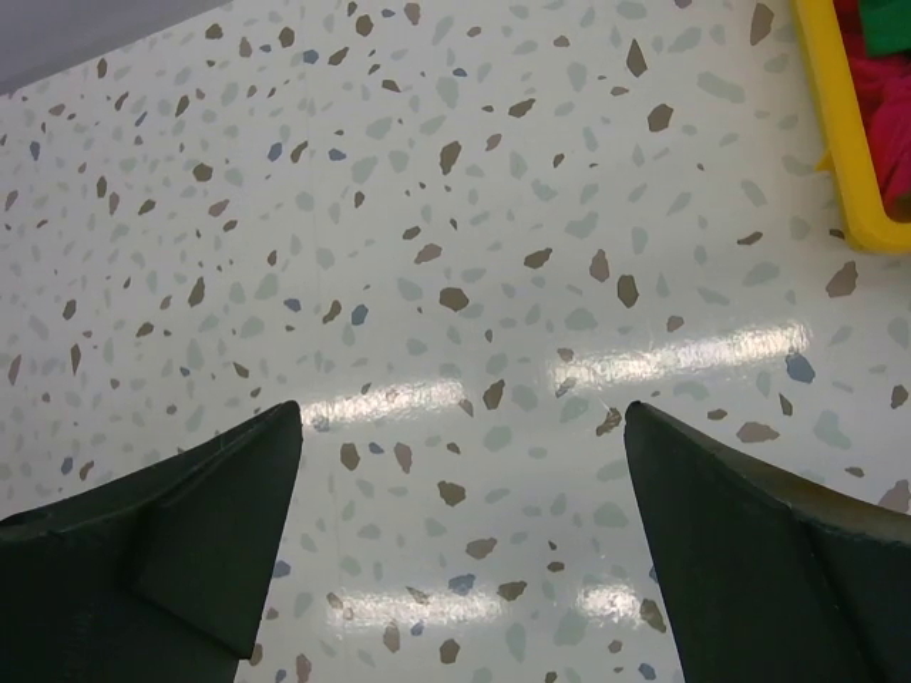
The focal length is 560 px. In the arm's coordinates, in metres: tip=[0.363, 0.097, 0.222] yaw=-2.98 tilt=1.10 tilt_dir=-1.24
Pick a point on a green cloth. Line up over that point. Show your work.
Green cloth: pixel (880, 36)
Going straight down, the gripper lands at: (575, 443)
Error right in the picture ≈ 0.160 m
Error up in the picture ≈ 0.184 m
Picture right, in the arm's axes = (cos(yaw), sin(yaw)) = (cos(-2.98), sin(-2.98)) = (-0.987, -0.161)
Picture up, in the arm's axes = (-sin(yaw), cos(yaw)) = (0.161, -0.987)
Move = error right · picture right + error up · picture up = 0.160 · (-0.987, -0.161) + 0.184 · (0.161, -0.987) = (-0.128, -0.207) m
New position = tip + move = (0.363, 0.097) + (-0.128, -0.207) = (0.235, -0.110) m
Distance to move = √((-0.128)² + (-0.207)²) = 0.243 m
Lined up already (within 0.02 m)? 0.243 ≥ 0.02, so no
